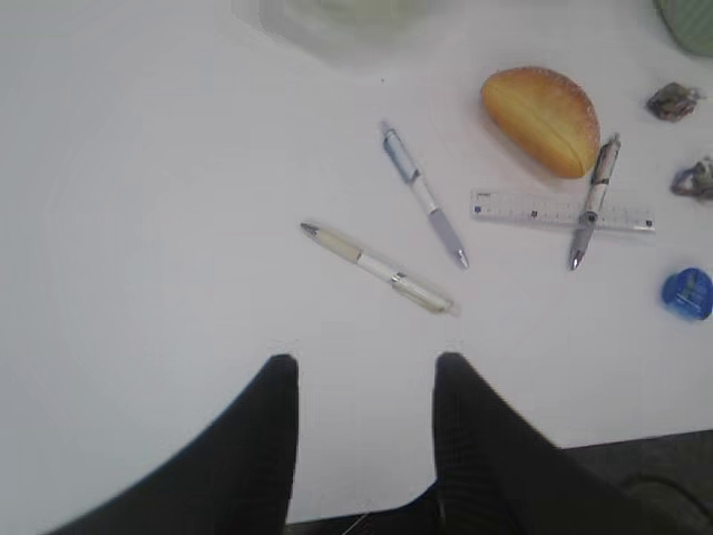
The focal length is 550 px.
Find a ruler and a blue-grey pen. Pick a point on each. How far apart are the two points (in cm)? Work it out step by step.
Ruler: pixel (506, 206), depth ≈ 48.5 cm
Blue-grey pen: pixel (407, 167), depth ≈ 47.6 cm
Difference in the image plane ≈ 9.4 cm
Depth difference = 48.5 − 47.6 = 0.9 cm
Distance = √(difference in the image plane² + depth difference²) = √(9.4² + 0.9²) = 9.4 cm
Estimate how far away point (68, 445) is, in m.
0.382
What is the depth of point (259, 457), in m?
0.083
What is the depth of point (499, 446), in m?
0.082
